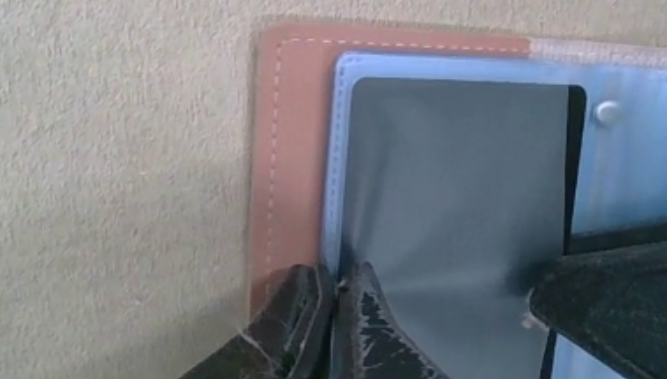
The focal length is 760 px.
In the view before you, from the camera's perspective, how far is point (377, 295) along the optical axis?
0.401ft

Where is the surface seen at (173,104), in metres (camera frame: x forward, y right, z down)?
(0.141, -0.029, -0.016)

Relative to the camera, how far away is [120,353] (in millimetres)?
150

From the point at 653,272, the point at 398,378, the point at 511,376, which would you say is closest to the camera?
the point at 398,378

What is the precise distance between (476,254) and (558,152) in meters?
0.029

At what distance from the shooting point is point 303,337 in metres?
0.103

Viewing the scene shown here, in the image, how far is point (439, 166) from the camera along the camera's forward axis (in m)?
0.157

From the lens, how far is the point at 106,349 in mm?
149

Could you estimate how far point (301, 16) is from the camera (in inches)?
5.67

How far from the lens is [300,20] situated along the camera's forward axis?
14.4cm

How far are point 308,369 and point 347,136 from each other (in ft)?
0.215

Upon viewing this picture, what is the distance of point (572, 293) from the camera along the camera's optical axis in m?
0.151

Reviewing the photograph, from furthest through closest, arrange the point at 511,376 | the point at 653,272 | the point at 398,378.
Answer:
the point at 511,376 → the point at 653,272 → the point at 398,378

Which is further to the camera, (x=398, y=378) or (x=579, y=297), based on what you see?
(x=579, y=297)

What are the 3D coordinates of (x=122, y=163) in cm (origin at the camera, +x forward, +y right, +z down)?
(14.1, -3.8, -0.5)

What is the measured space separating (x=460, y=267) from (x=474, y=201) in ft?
0.047

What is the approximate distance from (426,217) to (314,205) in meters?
0.024

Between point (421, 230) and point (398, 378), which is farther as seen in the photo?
point (421, 230)

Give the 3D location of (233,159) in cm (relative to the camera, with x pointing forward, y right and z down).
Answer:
(14.7, -1.9, -0.6)

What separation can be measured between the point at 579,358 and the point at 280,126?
0.301 ft

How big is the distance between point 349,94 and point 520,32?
4.2cm

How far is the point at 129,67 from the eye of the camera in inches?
5.38

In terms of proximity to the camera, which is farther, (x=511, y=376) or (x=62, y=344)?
(x=511, y=376)
